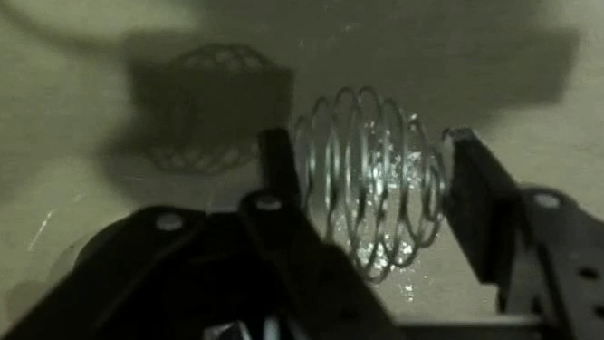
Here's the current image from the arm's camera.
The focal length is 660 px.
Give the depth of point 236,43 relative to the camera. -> Roughly 8.6in
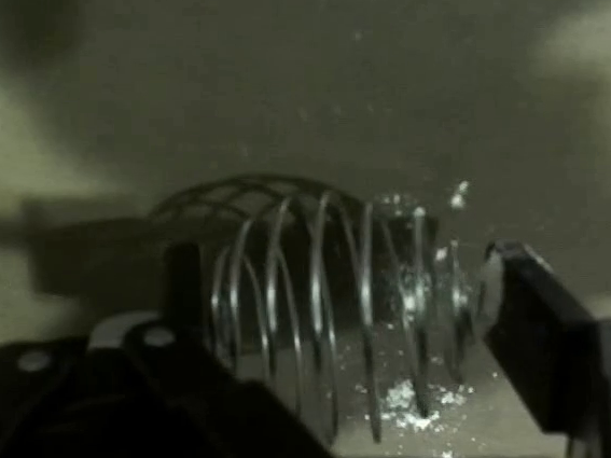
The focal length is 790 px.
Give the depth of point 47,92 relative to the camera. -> Roughly 6.3in
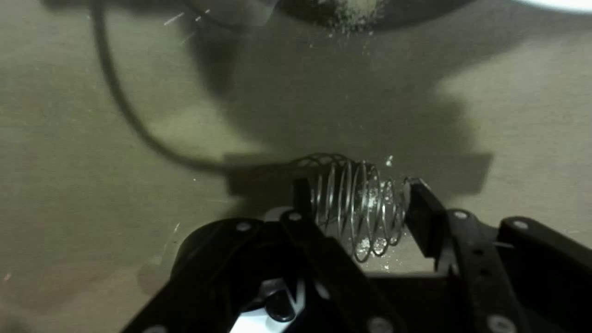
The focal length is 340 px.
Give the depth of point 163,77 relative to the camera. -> Roughly 6.4in
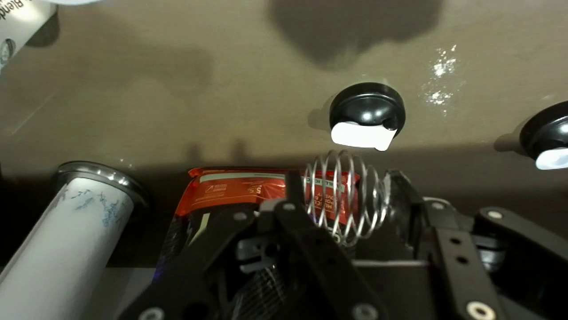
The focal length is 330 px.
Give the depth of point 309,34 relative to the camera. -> Roughly 14.0in
